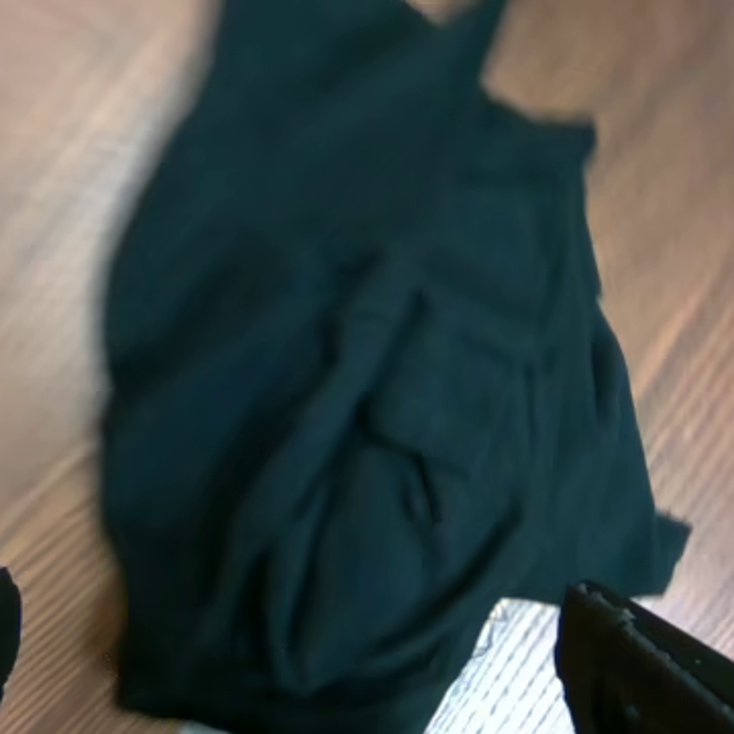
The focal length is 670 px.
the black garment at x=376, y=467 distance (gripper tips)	175 millimeters
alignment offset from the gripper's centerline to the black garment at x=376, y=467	right by 33 millimeters, down by 81 millimeters
